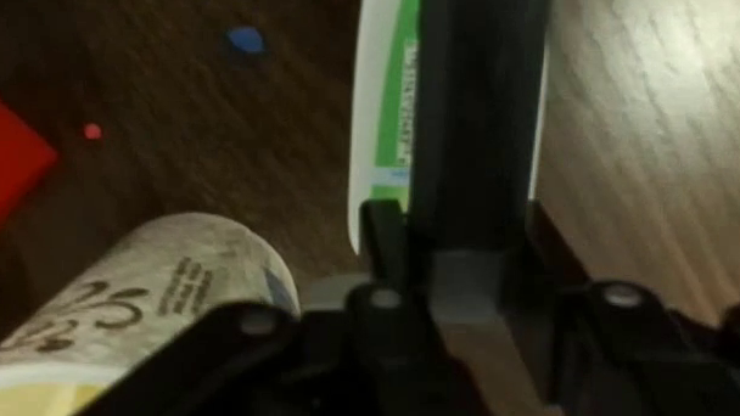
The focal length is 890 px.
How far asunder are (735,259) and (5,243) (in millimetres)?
211

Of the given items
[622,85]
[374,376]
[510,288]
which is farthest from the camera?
[622,85]

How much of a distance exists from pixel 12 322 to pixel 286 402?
179 millimetres

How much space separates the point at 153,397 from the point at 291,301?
0.142m

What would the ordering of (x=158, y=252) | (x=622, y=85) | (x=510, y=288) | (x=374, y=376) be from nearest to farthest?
(x=374, y=376) → (x=510, y=288) → (x=158, y=252) → (x=622, y=85)

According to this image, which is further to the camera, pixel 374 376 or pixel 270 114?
pixel 270 114

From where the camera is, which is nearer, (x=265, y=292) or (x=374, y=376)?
(x=374, y=376)

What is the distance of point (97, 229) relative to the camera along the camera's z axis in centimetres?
25.8

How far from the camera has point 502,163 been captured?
0.464 ft

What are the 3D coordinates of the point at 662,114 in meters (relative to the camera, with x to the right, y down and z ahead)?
(0.079, -0.026, 0.249)

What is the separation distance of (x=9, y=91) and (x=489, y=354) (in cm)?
16.0

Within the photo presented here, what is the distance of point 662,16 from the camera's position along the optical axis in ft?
0.783

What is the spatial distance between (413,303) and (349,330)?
0.011m

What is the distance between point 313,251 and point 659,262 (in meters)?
0.099

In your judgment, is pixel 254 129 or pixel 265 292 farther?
pixel 254 129

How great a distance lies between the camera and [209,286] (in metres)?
0.199

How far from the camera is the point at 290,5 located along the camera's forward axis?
0.777 feet

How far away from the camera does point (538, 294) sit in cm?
14.7

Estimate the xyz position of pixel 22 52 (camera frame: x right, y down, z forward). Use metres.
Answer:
(-0.097, -0.043, 0.239)

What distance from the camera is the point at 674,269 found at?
0.265 metres

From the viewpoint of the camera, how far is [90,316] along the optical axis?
0.171 m

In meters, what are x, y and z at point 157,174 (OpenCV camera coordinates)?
(-0.061, -0.010, 0.253)

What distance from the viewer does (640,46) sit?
242 millimetres
